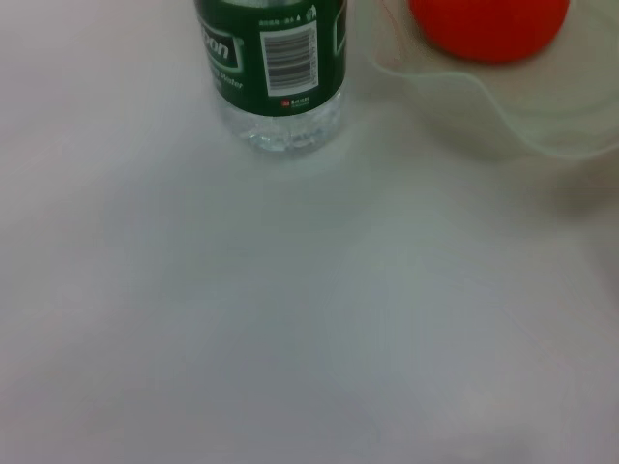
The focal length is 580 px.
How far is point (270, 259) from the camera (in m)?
0.245
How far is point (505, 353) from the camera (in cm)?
22.1
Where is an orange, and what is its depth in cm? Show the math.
Location: (488, 27)
Edge pixels: (422, 31), (557, 31)
Span in pixels = 557 - 422 = 135 px
Actual span: about 6.5 cm
Depth = focal length * actual span / span in pixels = 580 * 6.5 / 135 = 27.9 cm
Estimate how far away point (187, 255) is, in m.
0.247
